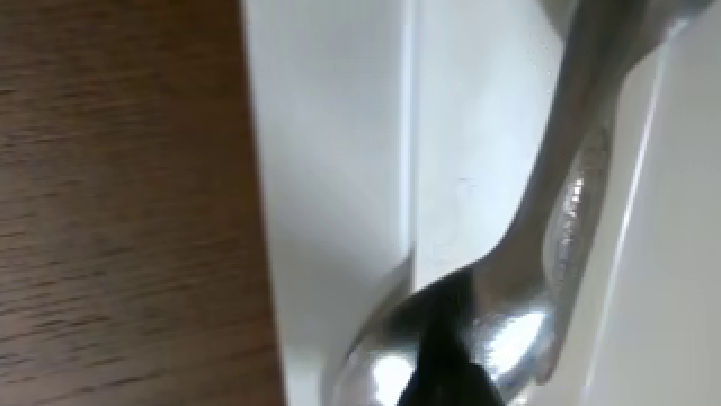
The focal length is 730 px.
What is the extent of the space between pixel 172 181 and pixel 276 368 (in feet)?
0.188

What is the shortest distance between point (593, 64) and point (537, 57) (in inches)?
0.43

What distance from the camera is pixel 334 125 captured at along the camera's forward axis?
0.260 ft

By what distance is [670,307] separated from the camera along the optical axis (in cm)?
15.2

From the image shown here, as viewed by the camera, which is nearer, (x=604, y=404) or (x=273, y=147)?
(x=273, y=147)

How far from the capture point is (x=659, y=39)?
0.130m

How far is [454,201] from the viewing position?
149 millimetres

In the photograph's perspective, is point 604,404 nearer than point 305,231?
No

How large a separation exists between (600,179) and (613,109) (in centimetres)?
1.7

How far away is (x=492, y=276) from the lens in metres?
0.102

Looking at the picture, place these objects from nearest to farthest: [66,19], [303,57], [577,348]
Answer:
[303,57] < [66,19] < [577,348]

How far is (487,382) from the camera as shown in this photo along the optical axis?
85 millimetres

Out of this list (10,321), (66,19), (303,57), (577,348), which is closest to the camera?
(303,57)

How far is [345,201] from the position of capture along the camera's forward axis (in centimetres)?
8.6

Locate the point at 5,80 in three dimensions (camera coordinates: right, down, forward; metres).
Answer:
(-0.056, -0.020, 0.123)

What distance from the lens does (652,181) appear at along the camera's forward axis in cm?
14.7

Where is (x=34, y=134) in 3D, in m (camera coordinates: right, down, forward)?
(-0.054, -0.012, 0.130)

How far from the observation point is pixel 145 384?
0.171 metres

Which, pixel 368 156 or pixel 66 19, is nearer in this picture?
pixel 368 156

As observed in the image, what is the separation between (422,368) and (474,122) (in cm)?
6.0

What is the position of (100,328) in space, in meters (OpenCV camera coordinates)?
(-0.052, 0.025, 0.158)

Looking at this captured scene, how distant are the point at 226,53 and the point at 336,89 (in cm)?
5.5

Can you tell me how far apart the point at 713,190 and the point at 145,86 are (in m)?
0.105
